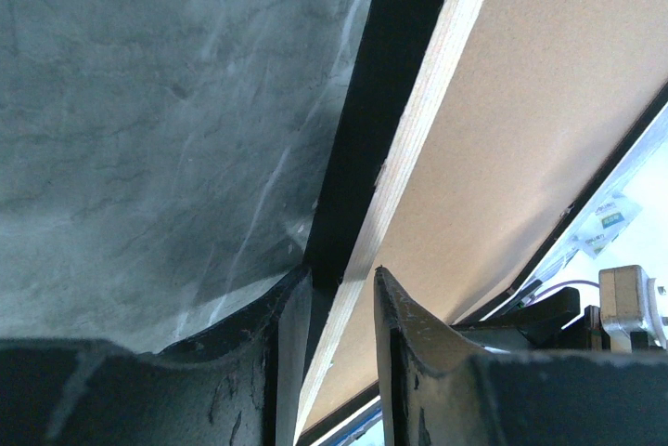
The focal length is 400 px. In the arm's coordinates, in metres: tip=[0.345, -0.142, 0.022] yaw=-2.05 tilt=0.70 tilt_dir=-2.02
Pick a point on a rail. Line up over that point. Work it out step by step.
Rail: pixel (411, 111)
Spot straight below the gripper: (341, 272)
Gap right in the picture ~ 0.023 m
Gap up in the picture ~ 0.062 m
Picture right, in the arm's axes = (cos(yaw), sin(yaw)) = (cos(-2.05), sin(-2.05)) = (-0.461, -0.887)
Picture up, in the arm's axes = (-sin(yaw), cos(yaw)) = (0.887, -0.461)
Move = gap right * picture right + gap up * picture up = 0.023 * (-0.461, -0.887) + 0.062 * (0.887, -0.461) = (0.044, -0.049) m
New position = tip + move = (0.345, -0.142) + (0.044, -0.049) = (0.389, -0.191) m
Distance to move = sqrt(0.044**2 + (-0.049)**2) = 0.066 m
Lined up to begin with (within 0.02 m)? 0.066 >= 0.02, so no
